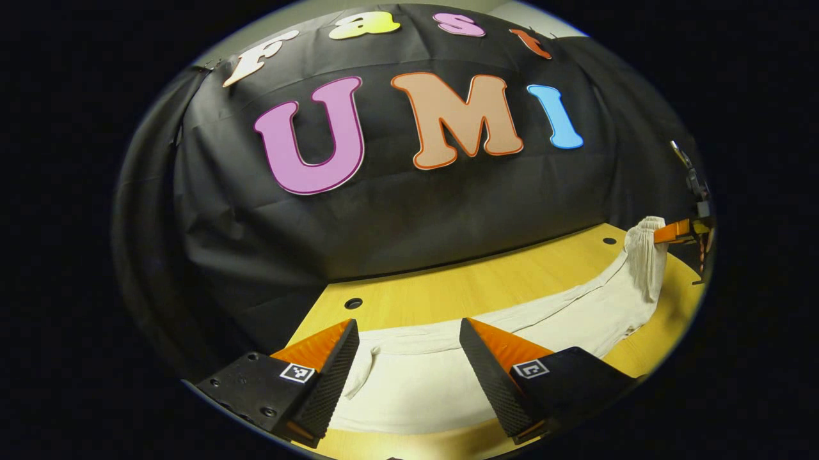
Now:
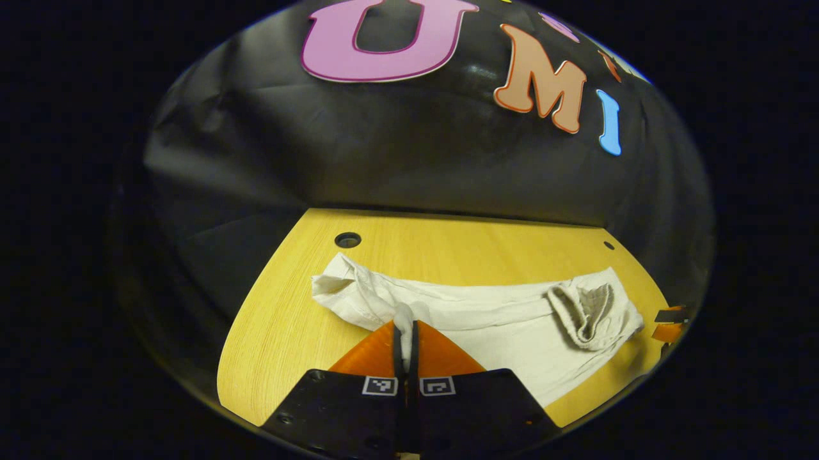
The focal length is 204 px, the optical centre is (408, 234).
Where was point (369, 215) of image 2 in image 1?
[370, 282]
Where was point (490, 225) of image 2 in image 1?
[471, 267]
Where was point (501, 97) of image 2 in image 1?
[422, 162]
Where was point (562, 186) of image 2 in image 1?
[529, 207]
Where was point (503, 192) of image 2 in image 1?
[470, 236]
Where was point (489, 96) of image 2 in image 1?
[413, 165]
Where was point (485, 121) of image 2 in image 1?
[424, 185]
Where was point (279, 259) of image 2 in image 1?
[309, 323]
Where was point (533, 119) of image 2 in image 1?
[467, 161]
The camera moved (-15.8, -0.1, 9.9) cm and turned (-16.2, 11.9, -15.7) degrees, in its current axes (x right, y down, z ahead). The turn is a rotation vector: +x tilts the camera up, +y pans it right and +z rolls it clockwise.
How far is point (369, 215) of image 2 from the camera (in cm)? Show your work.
Same point in image 1: (370, 282)
Lens distortion: too large to triangulate
Estimated depth ≈ 47.9 cm
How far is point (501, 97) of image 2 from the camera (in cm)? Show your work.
Same point in image 1: (422, 162)
Lens distortion: too large to triangulate
Estimated depth ≈ 27.5 cm
